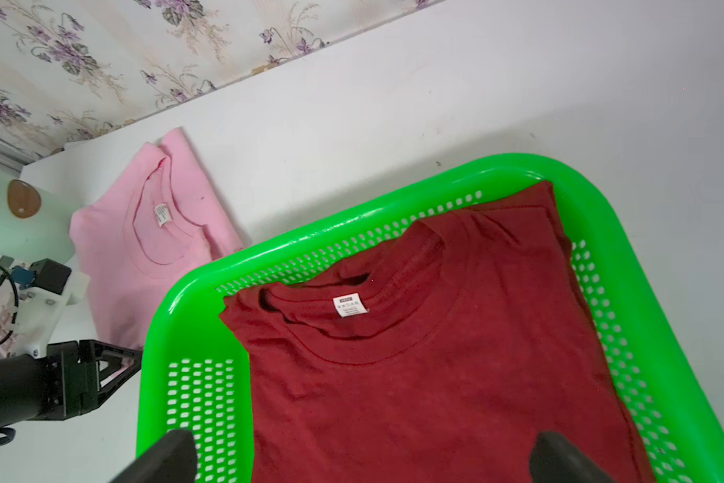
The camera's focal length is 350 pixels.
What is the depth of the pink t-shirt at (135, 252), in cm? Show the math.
Actual span: about 22.6 cm
Edges: (88, 299), (208, 181)
Span in the image = sqrt((208 - 88)^2 + (299 - 181)^2) = 168 px
Distance = focal length * actual span / span in the image = 350 * 22.6 / 168 = 47.1 cm
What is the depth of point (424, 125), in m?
0.387
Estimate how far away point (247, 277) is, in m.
0.317
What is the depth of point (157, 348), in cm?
31.2
